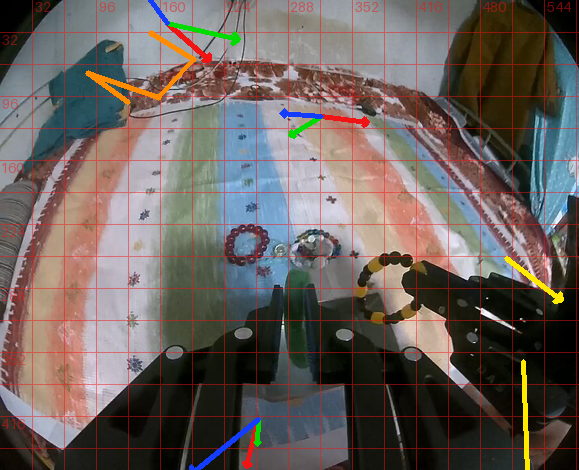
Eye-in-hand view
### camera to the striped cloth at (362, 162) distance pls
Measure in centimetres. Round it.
50 cm

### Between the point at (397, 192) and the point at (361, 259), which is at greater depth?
the point at (397, 192)

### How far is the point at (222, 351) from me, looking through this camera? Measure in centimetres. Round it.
7 cm

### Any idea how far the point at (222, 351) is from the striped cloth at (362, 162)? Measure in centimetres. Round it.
52 cm

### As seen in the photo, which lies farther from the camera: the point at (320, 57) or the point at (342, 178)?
the point at (320, 57)

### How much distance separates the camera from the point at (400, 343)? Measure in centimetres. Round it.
25 cm

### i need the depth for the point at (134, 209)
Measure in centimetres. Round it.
31 cm

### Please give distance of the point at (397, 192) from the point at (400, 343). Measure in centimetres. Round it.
34 cm

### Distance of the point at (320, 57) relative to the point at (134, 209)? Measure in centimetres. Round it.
99 cm

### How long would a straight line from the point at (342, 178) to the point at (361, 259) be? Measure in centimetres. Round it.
19 cm

